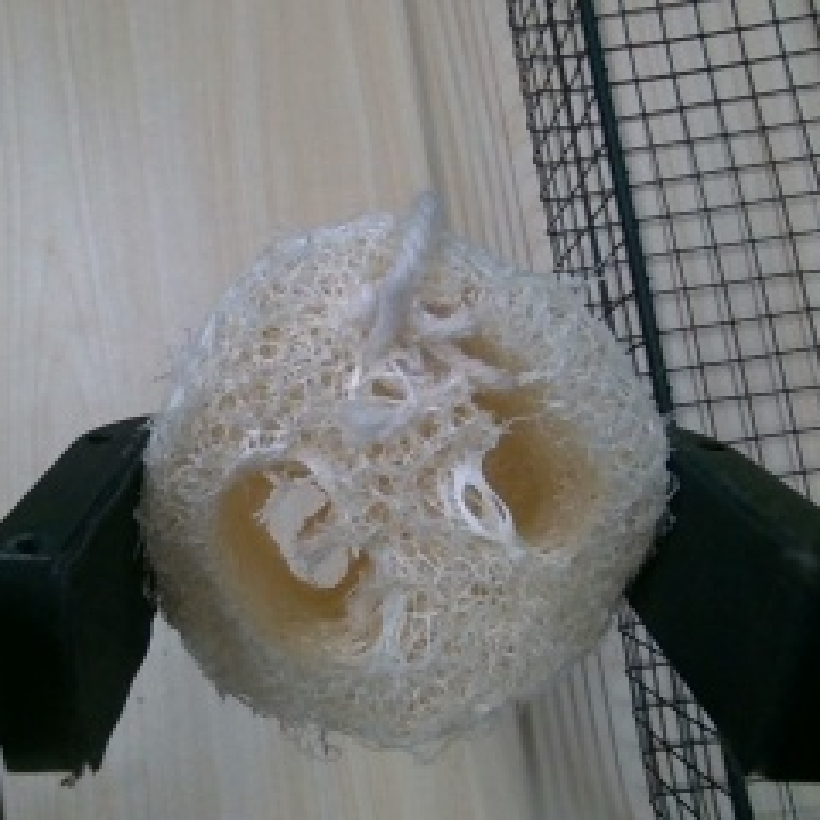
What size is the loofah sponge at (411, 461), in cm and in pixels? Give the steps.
Real span ≈ 5.3 cm
Opposite edges: (263, 711), (523, 274)
Span in pixels = sqrt((523 - 263)^2 + (711 - 274)^2) = 508 px
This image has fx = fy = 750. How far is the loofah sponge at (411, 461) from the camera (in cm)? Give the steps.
Depth = focal length * real span / span in pixels = 750 * 5.3 / 508 = 7.8 cm
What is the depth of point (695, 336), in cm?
24.8
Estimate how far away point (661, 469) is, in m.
0.079
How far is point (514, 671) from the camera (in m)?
0.073
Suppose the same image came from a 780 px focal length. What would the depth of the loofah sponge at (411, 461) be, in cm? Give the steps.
Depth = focal length * real span / span in pixels = 780 * 5.3 / 508 = 8.1 cm
